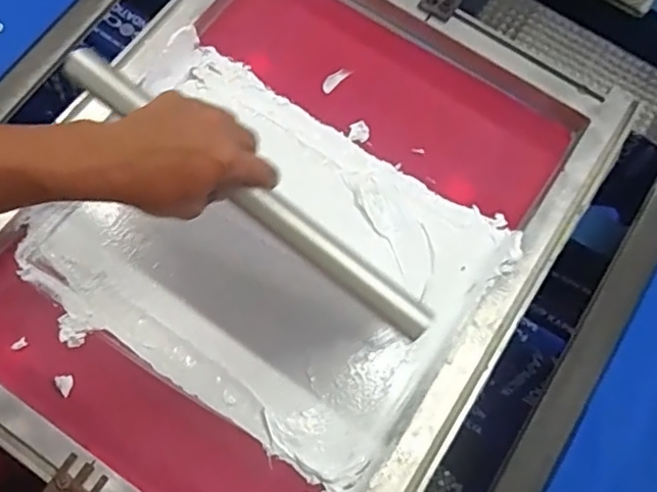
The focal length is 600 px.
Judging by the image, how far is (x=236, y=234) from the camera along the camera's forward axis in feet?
1.95

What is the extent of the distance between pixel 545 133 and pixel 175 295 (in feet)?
1.42

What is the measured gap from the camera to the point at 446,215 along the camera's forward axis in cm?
65.0

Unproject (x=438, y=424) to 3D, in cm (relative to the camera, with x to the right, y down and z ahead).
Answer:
(9.3, 15.8, 54.0)

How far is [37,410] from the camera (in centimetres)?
49.8

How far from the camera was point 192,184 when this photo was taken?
40.4cm

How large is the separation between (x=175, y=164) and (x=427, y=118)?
14.73 inches

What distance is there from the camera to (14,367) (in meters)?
0.51

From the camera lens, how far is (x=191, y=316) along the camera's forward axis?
561 mm

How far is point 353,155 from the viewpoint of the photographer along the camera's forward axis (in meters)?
0.65

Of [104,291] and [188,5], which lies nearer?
[104,291]

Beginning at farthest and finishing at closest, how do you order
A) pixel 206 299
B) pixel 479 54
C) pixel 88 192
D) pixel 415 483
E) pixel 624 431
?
pixel 479 54, pixel 624 431, pixel 206 299, pixel 415 483, pixel 88 192

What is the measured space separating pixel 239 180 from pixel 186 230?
0.615ft

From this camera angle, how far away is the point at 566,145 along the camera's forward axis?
0.70 meters

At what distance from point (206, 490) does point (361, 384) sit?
170mm

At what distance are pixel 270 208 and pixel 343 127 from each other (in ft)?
0.83

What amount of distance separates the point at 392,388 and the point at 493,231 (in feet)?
0.67

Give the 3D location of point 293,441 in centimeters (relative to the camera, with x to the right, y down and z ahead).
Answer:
(-3.3, 17.6, 53.3)

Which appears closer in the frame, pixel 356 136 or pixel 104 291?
pixel 104 291

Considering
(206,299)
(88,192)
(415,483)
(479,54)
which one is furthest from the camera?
(479,54)

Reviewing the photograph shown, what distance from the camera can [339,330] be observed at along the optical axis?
58.1 cm

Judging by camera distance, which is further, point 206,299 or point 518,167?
point 518,167

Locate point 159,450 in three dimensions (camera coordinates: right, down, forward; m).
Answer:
(-0.151, 0.183, 0.513)
